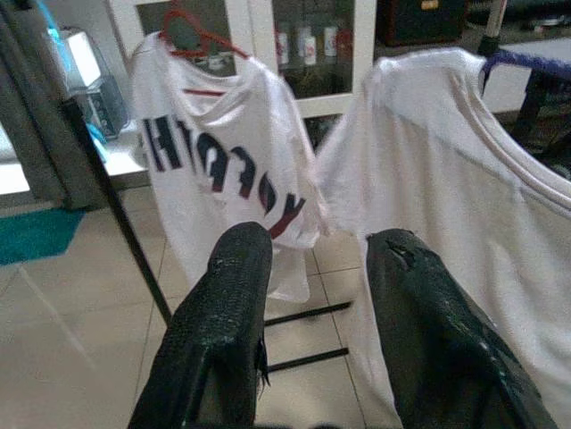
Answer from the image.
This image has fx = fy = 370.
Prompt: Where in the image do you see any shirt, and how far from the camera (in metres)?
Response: (223,171), 0.587 m

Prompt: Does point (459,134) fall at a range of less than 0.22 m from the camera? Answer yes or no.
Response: No.

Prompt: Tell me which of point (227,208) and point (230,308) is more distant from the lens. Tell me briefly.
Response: Of point (227,208) and point (230,308), the one sitting further away is point (227,208).

